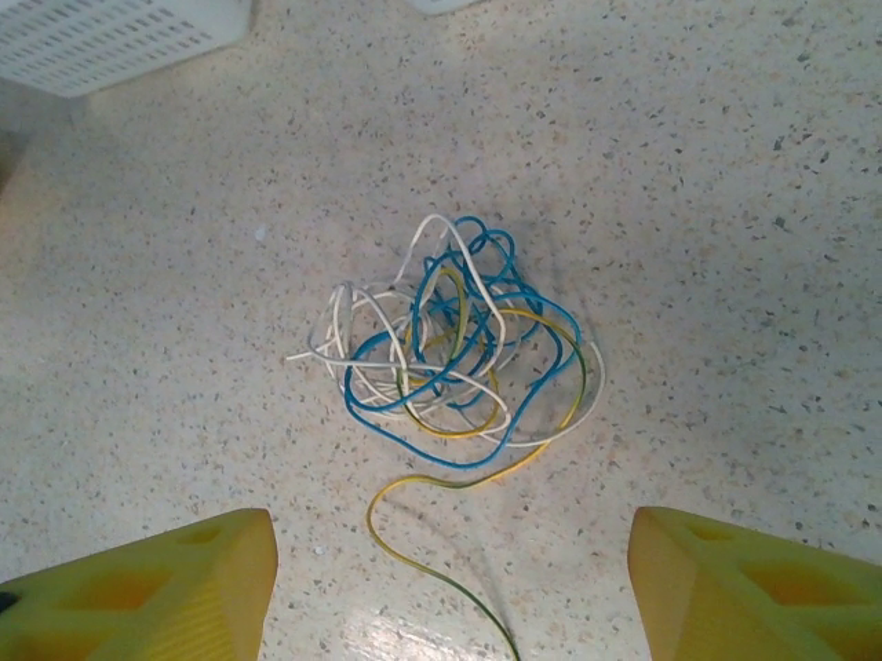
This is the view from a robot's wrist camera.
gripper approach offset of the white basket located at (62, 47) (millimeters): 318
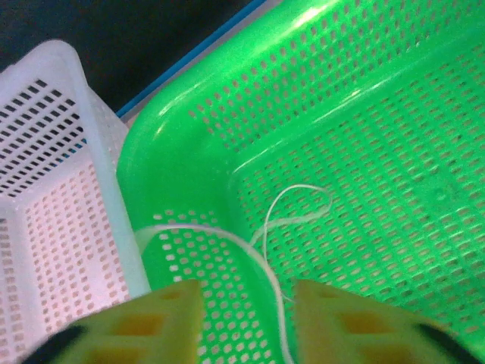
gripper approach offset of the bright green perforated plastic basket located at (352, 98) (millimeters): 172
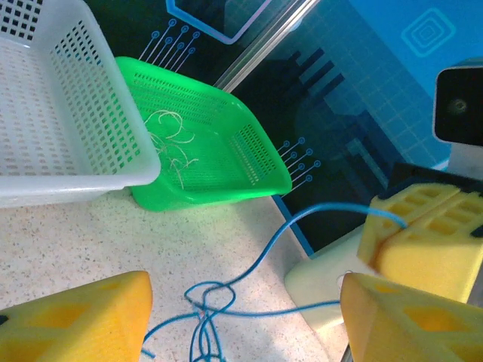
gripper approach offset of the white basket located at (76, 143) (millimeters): 309
